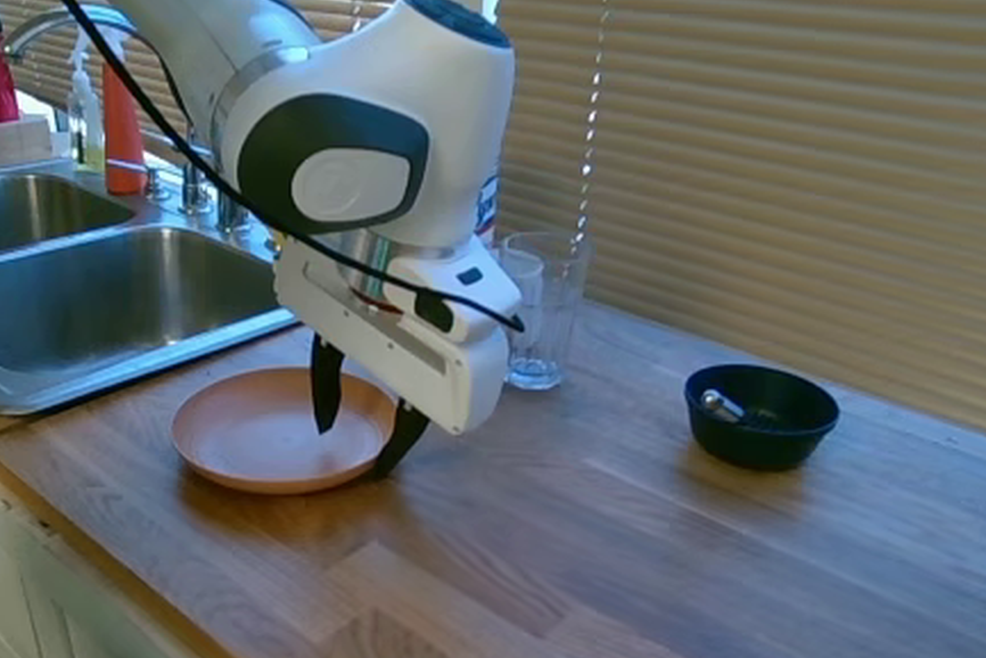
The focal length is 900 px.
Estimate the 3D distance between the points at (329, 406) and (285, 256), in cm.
12.8
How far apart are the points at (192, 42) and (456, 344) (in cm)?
23.9
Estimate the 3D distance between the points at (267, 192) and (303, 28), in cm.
11.6
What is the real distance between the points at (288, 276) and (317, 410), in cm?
11.4
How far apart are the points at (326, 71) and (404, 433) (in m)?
0.27
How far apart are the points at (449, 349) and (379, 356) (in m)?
0.08
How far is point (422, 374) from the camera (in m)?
0.62
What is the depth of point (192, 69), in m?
0.53
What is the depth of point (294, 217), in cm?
49.2
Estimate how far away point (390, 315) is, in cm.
60.7
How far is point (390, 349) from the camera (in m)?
0.63
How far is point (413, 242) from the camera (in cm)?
55.6
